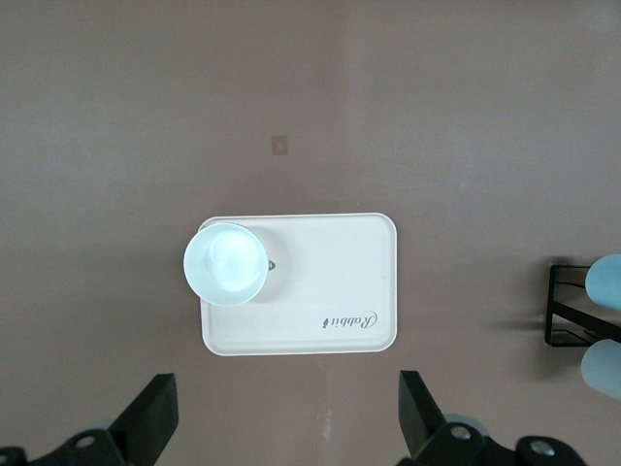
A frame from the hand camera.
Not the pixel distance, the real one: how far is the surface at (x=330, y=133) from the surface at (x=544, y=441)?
roughly 20.3 inches

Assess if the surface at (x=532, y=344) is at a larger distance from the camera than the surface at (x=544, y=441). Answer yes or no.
yes

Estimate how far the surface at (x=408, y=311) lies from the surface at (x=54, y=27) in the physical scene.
My estimate is 26.8 inches.

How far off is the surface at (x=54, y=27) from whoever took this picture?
Roughly 21.6 inches.

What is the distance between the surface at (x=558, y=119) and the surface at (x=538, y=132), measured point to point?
Roughly 1.4 inches in a straight line.

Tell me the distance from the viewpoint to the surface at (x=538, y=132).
Roughly 22.5 inches from the viewpoint.

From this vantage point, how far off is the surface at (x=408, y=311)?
About 23.4 inches from the camera.

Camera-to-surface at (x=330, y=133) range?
22.3 inches or so.

